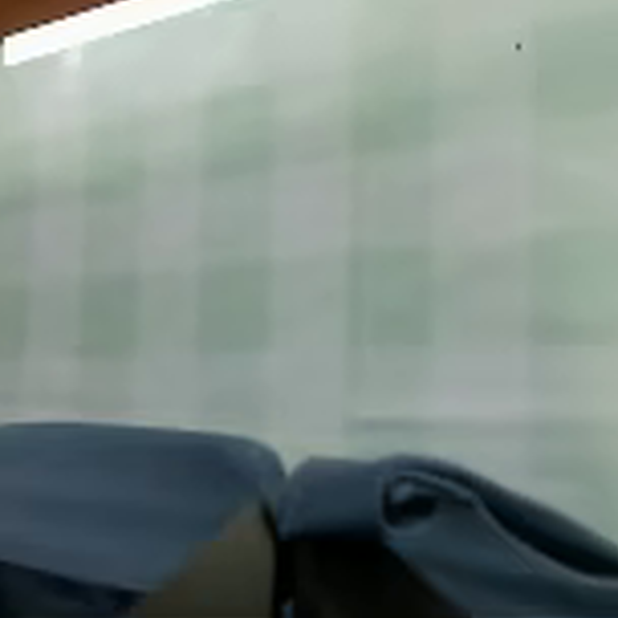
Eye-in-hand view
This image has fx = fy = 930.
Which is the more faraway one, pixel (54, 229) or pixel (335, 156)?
Pixel (54, 229)
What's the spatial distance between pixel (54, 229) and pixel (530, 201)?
Around 26.2 cm
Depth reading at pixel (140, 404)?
Around 45.1 cm
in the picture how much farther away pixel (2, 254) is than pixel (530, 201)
Around 16.1 cm
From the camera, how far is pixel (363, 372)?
Around 38.8 cm
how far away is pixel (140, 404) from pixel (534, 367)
Around 19.6 cm
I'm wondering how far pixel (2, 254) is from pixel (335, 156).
Around 21.8 cm
